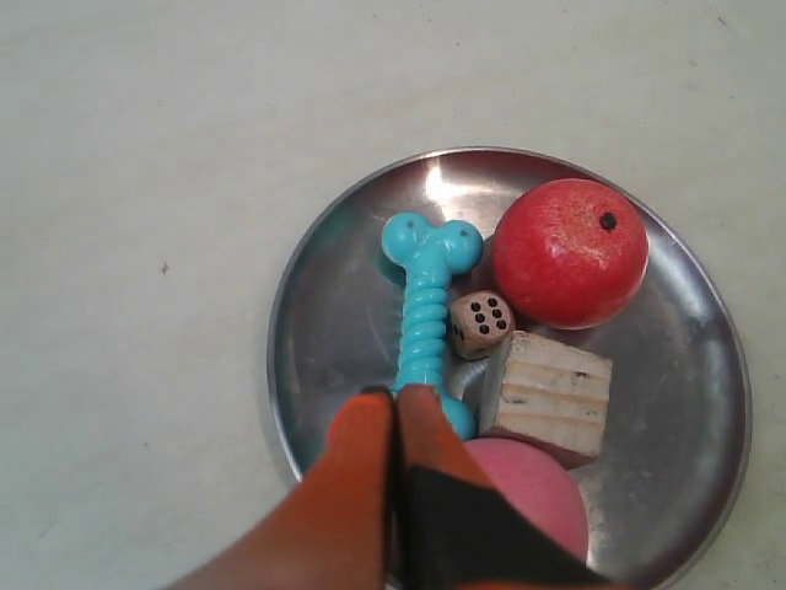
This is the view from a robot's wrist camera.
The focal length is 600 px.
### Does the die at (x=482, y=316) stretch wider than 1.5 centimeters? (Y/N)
Y

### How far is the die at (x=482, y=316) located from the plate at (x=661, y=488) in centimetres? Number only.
12.6

